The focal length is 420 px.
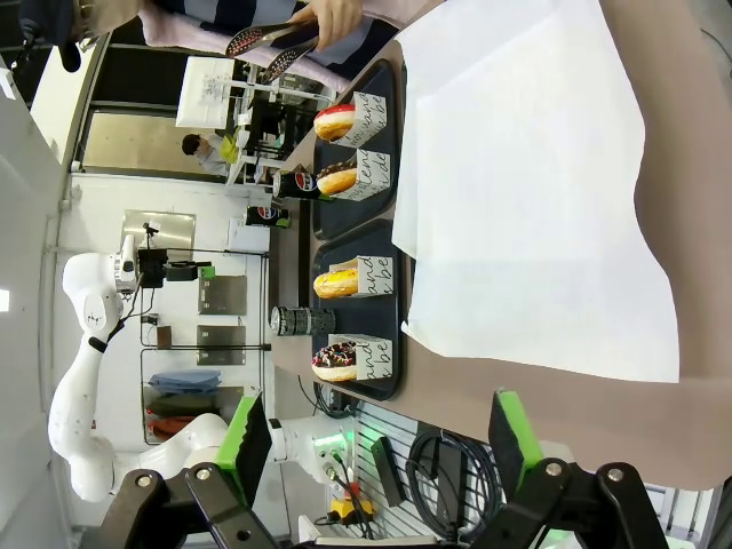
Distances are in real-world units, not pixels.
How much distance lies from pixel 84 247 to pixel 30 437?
1.732 meters

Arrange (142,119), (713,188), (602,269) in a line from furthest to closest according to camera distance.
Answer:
(142,119) > (602,269) > (713,188)

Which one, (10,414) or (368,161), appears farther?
(10,414)

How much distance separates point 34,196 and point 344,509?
3275mm

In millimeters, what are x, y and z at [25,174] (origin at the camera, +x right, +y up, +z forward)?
(-2516, 852, 2335)

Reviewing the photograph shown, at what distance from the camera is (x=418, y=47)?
1.576 ft

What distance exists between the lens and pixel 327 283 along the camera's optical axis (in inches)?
23.49

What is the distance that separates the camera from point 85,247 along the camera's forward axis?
3.176m

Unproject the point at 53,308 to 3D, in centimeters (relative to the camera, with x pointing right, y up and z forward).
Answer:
(-274.9, -18.5, 303.5)

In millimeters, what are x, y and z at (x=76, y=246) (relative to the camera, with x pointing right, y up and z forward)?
(-2555, 370, 3147)

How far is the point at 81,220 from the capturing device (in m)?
3.171

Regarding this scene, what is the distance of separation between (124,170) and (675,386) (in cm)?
406.7

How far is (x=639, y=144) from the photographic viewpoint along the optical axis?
0.223 m

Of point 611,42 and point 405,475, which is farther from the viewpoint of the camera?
point 405,475

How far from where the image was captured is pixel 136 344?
3.296 meters

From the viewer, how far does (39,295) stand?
8.989 ft

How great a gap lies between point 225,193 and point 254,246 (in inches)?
22.27

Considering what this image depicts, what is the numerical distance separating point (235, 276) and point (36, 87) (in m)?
2.743

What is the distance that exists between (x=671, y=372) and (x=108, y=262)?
86.5 cm

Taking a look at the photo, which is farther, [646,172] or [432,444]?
[432,444]

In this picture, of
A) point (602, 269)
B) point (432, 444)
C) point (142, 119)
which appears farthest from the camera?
point (142, 119)

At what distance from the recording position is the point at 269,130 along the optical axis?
2.560 metres

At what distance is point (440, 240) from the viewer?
0.440 meters
